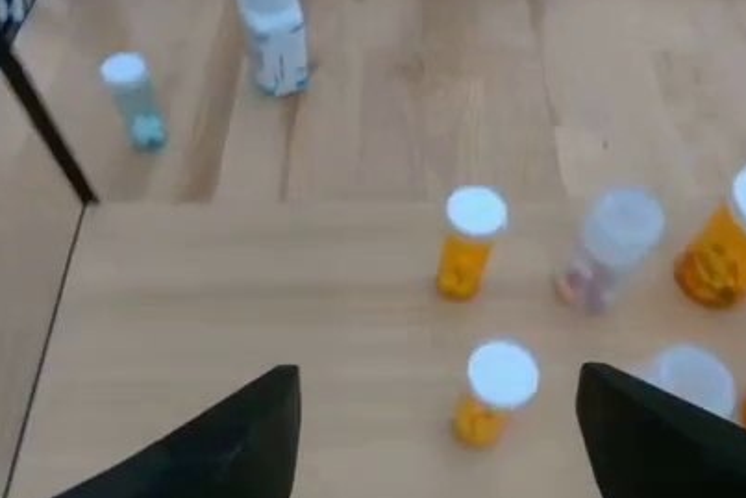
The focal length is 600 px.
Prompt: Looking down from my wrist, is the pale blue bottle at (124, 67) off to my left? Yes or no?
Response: Yes.

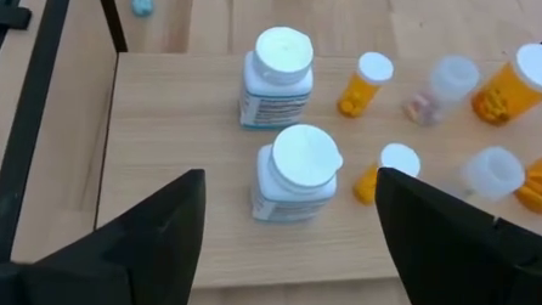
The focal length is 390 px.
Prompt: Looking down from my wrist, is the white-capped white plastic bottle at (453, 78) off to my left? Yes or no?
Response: No.

